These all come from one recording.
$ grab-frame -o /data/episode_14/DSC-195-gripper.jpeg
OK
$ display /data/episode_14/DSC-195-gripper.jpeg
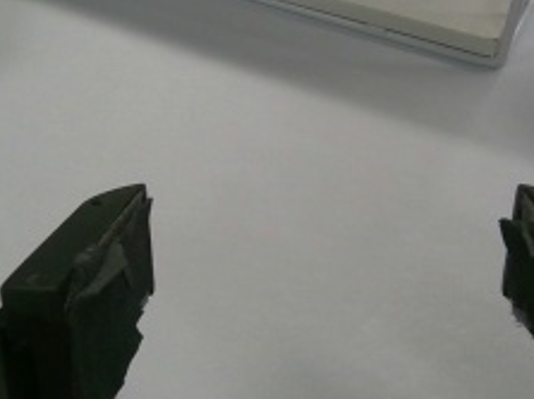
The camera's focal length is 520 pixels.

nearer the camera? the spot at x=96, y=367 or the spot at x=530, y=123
spot at x=96, y=367

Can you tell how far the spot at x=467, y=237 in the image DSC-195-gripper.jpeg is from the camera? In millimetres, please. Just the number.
183

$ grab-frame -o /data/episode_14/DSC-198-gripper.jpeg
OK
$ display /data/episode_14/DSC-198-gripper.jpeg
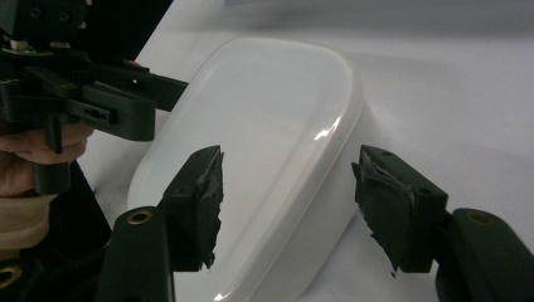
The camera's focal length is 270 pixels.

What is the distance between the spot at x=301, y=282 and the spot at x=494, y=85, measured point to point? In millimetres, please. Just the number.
138

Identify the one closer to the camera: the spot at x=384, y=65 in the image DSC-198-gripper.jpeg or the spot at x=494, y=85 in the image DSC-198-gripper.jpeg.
spot at x=494, y=85 in the image DSC-198-gripper.jpeg

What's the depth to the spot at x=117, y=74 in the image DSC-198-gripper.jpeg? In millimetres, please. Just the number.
196

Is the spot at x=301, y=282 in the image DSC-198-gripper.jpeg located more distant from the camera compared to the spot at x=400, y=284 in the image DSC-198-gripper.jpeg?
yes

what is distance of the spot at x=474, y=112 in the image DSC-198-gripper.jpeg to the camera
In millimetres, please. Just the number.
131

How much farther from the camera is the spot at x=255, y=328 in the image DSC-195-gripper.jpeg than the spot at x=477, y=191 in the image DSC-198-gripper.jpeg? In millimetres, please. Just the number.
60

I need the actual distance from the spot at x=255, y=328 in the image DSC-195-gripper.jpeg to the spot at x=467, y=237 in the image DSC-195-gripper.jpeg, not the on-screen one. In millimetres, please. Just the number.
82

